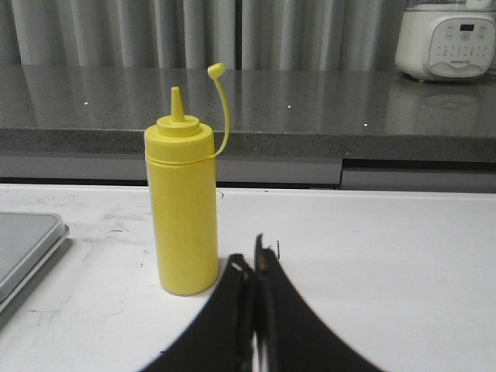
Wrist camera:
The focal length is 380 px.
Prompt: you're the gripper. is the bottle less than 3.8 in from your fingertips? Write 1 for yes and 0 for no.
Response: 0

